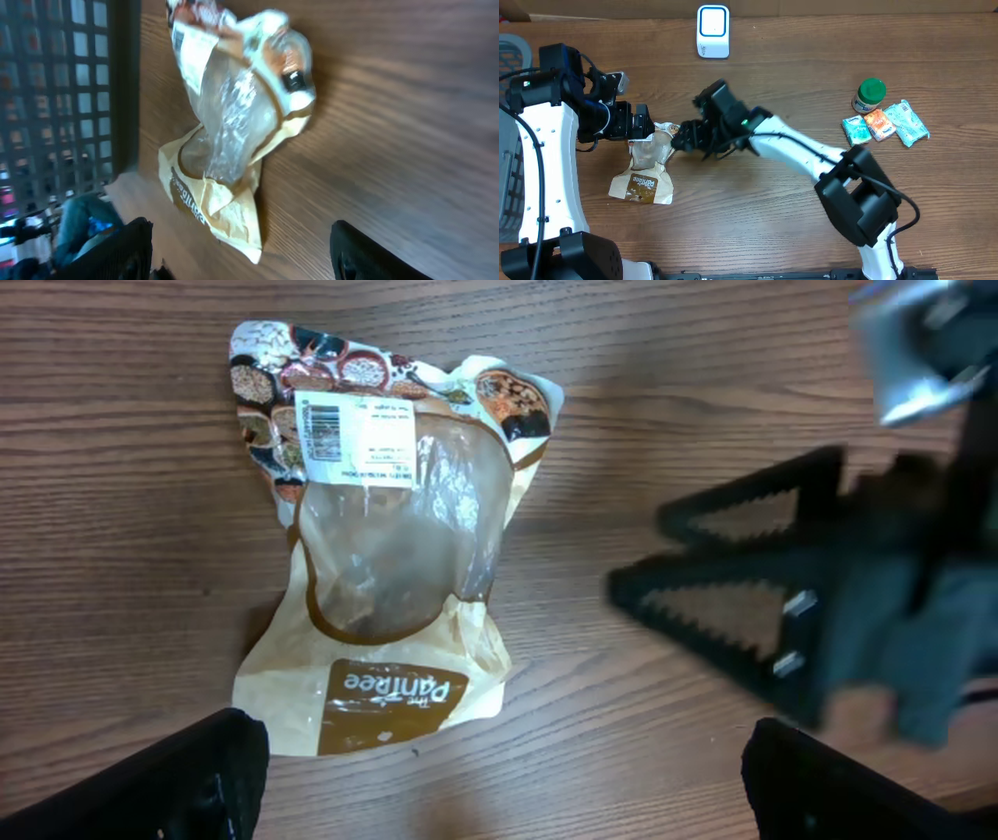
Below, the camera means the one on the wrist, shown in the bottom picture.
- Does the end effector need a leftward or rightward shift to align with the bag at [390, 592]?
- left
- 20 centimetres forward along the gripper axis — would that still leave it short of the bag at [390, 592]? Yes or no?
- no
